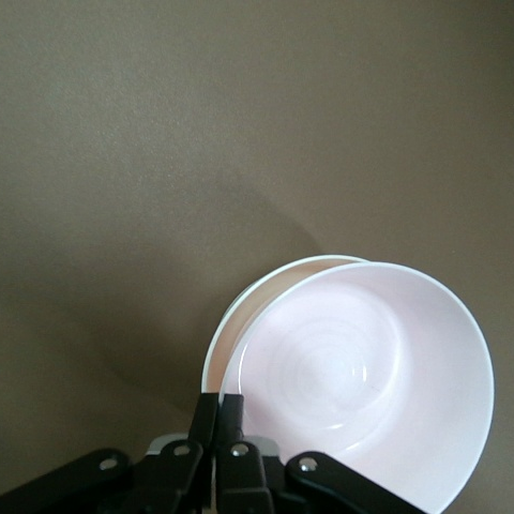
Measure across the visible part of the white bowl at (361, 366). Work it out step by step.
Actual size: about 10.5 cm
Opposite edges: (245, 327), (491, 416)
Size in the image = sqrt((491 - 245)^2 + (416 - 327)^2) = 262 px
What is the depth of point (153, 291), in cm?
21.5
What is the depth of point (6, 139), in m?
0.193
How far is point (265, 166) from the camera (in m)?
0.220
